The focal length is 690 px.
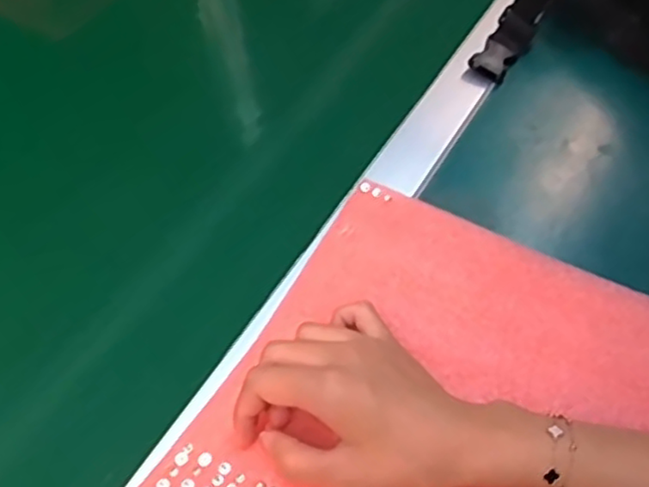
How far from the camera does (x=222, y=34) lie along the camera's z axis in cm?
110.4

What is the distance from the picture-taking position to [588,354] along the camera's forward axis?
0.382 m

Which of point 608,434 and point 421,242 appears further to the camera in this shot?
point 421,242

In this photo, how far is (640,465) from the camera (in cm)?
29.7

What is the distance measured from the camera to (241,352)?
0.395 metres

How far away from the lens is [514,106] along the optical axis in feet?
1.699

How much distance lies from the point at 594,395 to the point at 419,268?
0.126m

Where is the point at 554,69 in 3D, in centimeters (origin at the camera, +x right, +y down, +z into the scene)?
(19.0, -14.4, 54.6)

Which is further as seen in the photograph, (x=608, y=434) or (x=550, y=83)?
(x=550, y=83)

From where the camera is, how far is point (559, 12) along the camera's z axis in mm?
544

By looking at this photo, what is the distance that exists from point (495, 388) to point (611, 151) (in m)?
0.220

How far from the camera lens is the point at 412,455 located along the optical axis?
31.1cm

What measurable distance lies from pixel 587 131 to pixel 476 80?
0.098m

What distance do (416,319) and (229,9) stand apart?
2.692ft

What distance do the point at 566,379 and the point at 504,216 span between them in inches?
5.21

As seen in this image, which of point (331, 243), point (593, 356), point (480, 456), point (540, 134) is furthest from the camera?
point (540, 134)

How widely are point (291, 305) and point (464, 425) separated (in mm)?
132

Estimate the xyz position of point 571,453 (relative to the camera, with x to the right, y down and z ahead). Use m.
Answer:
(0.114, 0.097, 0.304)

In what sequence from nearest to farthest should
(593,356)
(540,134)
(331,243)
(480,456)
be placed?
(480,456) < (593,356) < (331,243) < (540,134)

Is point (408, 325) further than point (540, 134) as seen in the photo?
No

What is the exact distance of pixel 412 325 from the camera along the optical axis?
396 mm

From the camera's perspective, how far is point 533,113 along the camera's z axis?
20.14 inches

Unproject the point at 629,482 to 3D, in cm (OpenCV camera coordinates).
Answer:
(13.9, 10.9, 29.7)
